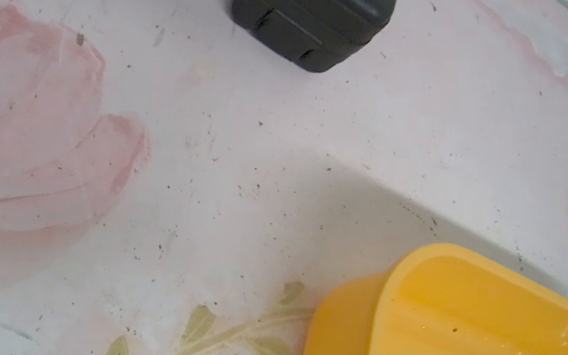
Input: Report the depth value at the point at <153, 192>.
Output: 0.22 m.
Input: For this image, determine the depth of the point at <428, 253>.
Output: 0.22 m.
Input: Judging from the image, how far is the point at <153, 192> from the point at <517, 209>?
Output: 0.28 m.
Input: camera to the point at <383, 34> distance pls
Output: 0.35 m.
